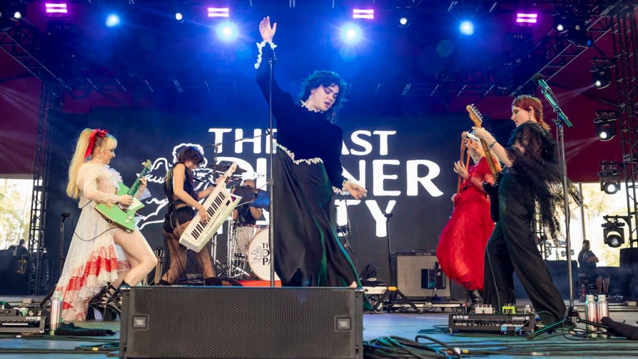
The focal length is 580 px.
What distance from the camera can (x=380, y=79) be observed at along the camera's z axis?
12.6m

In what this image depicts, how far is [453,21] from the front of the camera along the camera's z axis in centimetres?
1159

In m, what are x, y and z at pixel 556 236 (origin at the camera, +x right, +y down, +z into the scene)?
(1.88, 0.45, 4.63)

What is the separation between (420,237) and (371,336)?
9.17 meters

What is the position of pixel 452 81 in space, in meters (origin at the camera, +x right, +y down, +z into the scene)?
(2.87, -2.10, 12.53)

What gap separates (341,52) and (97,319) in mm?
8139

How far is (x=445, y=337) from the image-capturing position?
399 cm

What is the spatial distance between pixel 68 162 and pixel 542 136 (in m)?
11.1

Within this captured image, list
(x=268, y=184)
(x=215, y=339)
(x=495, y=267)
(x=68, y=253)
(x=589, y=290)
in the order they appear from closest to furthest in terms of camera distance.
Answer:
1. (x=215, y=339)
2. (x=268, y=184)
3. (x=495, y=267)
4. (x=68, y=253)
5. (x=589, y=290)

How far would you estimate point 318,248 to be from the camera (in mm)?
3963

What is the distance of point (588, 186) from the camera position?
1669cm

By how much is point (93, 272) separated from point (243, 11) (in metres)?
7.37

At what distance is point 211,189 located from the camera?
8617 mm

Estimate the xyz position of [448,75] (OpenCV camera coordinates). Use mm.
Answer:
(2709, -2176, 12156)

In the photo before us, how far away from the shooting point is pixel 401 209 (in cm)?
1312

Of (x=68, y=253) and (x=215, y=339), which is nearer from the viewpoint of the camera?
(x=215, y=339)

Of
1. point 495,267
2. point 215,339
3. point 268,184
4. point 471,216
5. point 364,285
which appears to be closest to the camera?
point 215,339

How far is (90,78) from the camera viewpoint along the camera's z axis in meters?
12.6

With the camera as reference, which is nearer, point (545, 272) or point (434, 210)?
point (545, 272)

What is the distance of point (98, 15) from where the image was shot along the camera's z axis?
36.8ft

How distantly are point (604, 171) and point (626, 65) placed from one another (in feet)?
6.94

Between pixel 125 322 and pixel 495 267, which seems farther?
pixel 495 267

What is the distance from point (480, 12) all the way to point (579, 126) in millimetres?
5337
